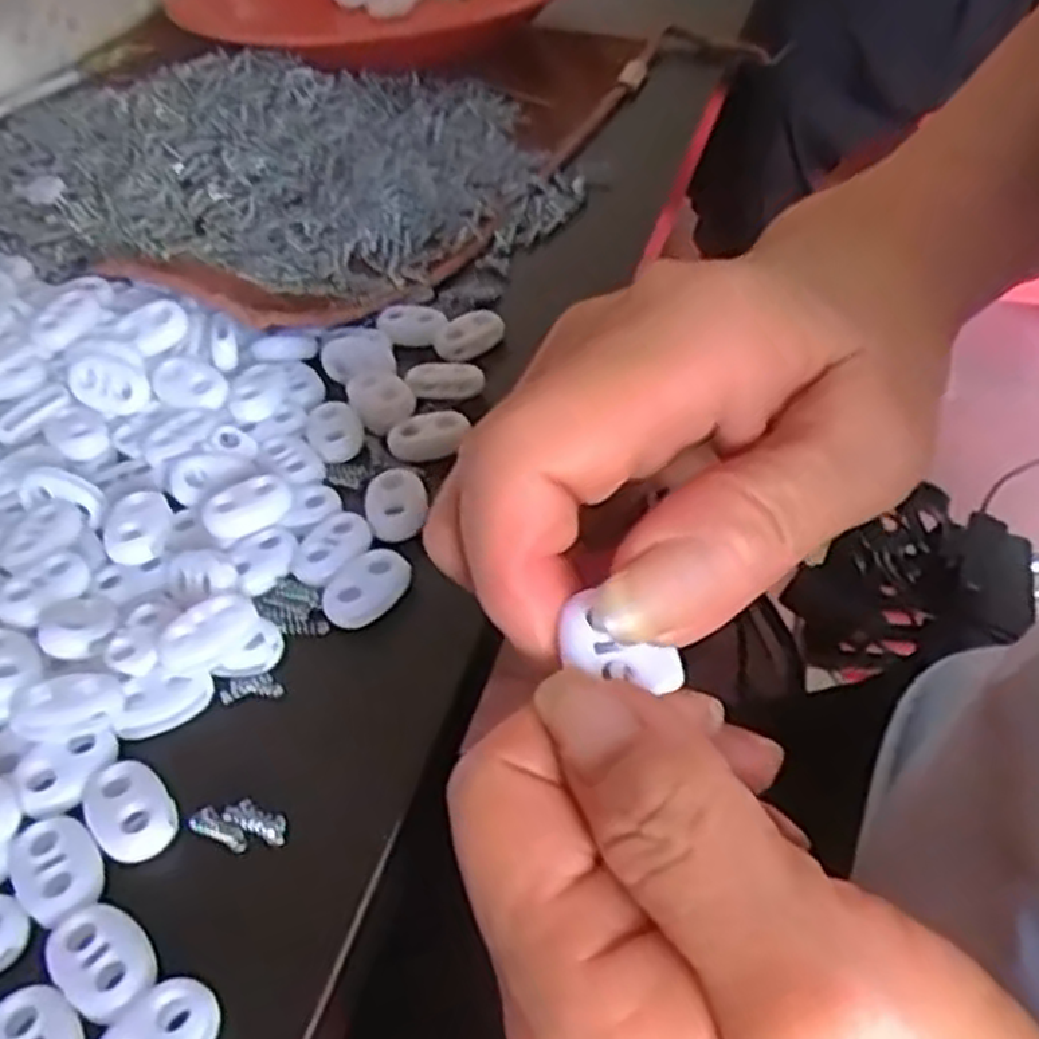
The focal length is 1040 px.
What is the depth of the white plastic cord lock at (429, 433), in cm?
28.1
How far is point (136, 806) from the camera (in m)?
0.204
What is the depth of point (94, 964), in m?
0.180
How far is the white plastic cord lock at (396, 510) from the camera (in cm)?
26.1
